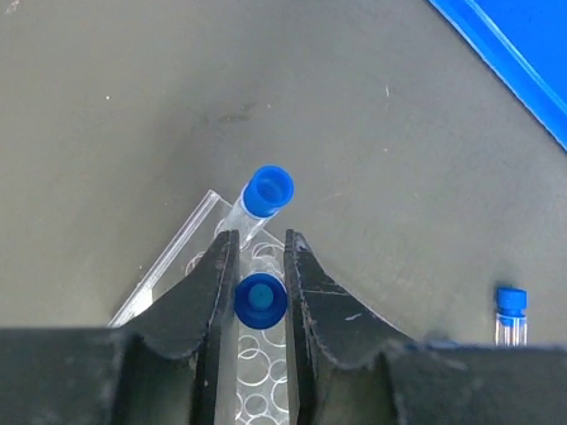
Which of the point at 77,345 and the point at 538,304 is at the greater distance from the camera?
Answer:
point at 538,304
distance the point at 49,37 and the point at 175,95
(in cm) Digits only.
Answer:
6.2
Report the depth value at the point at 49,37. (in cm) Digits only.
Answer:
21.4
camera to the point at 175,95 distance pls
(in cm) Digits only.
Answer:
22.3
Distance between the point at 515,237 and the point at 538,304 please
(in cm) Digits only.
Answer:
3.5
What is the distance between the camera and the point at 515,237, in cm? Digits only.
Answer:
24.9
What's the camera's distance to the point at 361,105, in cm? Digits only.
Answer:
23.6
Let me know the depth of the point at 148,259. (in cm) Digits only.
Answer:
22.3
